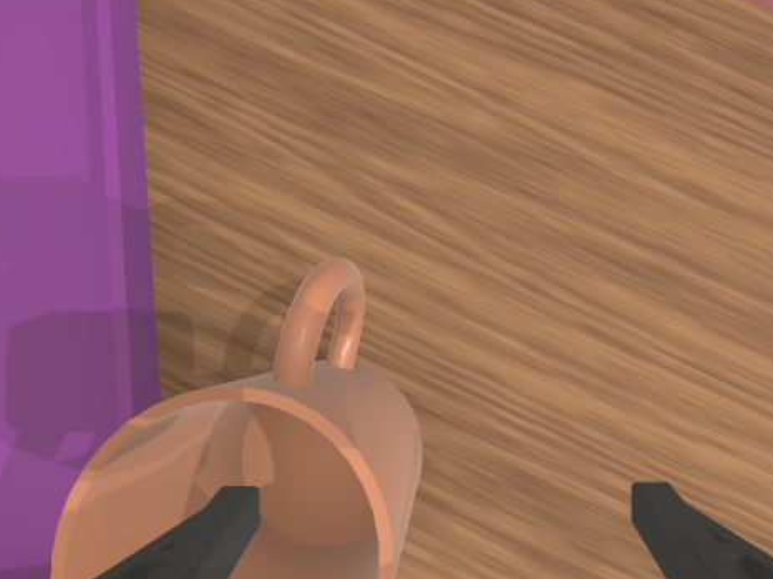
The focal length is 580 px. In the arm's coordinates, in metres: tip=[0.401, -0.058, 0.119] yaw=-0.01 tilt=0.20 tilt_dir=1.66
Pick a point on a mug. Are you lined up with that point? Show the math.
Mug: pixel (292, 470)
Where the gripper would land: (451, 414)
Error right in the picture ~ -0.063 m
Error up in the picture ~ -0.021 m
Picture right, in the arm's axes = (cos(yaw), sin(yaw)) = (cos(-0.01), sin(-0.01)) = (1.000, -0.010)
Picture up, in the arm's axes = (-sin(yaw), cos(yaw)) = (0.010, 1.000)
Move = error right * picture right + error up * picture up = -0.063 * (1.000, -0.010) + (-0.021) * (0.010, 1.000) = (-0.063, -0.020) m
Target = tip + move = (0.401, -0.058) + (-0.063, -0.020) = (0.338, -0.078) m
Length of the move = sqrt((-0.063)**2 + (-0.020)**2) = 0.066 m
Lined up (within 0.02 m)? 0.066 >= 0.02, so no
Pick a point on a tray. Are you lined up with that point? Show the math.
Tray: pixel (25, 234)
Where the gripper would land: (451, 414)
Error right in the picture ~ -0.180 m
Error up in the picture ~ 0.075 m
Picture right, in the arm's axes = (cos(yaw), sin(yaw)) = (cos(-0.01), sin(-0.01)) = (1.000, -0.010)
Picture up, in the arm's axes = (-sin(yaw), cos(yaw)) = (0.010, 1.000)
Move = error right * picture right + error up * picture up = -0.180 * (1.000, -0.010) + 0.075 * (0.010, 1.000) = (-0.179, 0.077) m
Target = tip + move = (0.401, -0.058) + (-0.179, 0.077) = (0.222, 0.019) m
Length of the move = sqrt((-0.179)**2 + 0.077**2) = 0.195 m
Lined up (within 0.02 m)? 0.195 >= 0.02, so no
